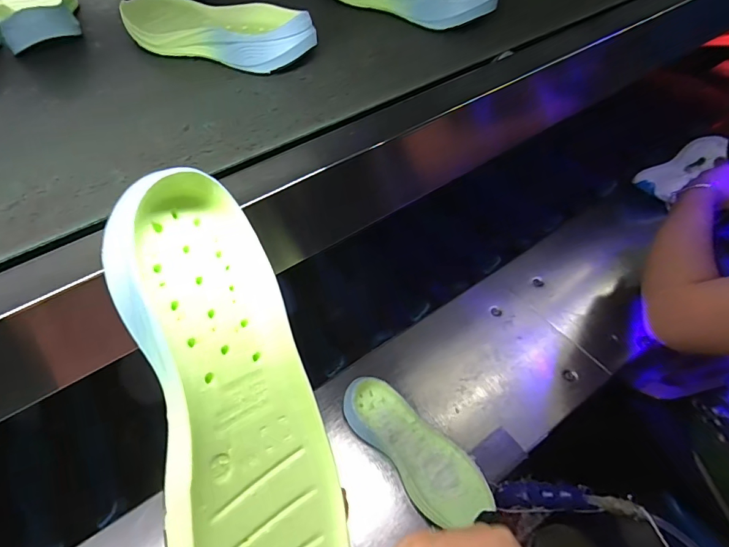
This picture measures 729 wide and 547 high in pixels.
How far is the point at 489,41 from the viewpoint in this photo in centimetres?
50.1

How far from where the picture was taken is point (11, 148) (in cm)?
36.3

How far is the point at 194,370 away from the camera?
0.238m

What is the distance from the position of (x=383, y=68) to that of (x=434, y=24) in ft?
0.386

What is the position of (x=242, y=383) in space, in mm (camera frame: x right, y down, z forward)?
(-77, 67, 260)

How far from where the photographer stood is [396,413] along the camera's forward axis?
624 mm

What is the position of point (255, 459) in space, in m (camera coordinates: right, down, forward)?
(-0.067, 0.110, 0.257)

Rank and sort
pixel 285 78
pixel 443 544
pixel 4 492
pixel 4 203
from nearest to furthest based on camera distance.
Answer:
pixel 443 544
pixel 4 203
pixel 285 78
pixel 4 492

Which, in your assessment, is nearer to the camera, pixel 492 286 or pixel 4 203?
pixel 4 203

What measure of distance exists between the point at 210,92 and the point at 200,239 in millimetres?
247

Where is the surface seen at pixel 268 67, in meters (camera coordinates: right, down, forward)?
(-0.106, -0.226, 0.439)

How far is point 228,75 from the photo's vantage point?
451 mm

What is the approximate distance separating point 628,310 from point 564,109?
1.226 ft

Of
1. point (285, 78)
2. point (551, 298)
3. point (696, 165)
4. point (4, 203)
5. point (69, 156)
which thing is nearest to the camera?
point (4, 203)

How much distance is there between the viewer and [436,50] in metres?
0.478

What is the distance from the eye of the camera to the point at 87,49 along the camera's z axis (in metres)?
0.497

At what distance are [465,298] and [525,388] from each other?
0.575 feet

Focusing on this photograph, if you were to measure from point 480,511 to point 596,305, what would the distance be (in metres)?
0.423

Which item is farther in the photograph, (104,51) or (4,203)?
(104,51)

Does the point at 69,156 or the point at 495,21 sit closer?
the point at 69,156

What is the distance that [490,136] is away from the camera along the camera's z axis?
2.703ft

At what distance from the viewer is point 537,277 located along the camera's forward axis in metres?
0.818

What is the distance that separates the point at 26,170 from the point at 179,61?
22.2 cm
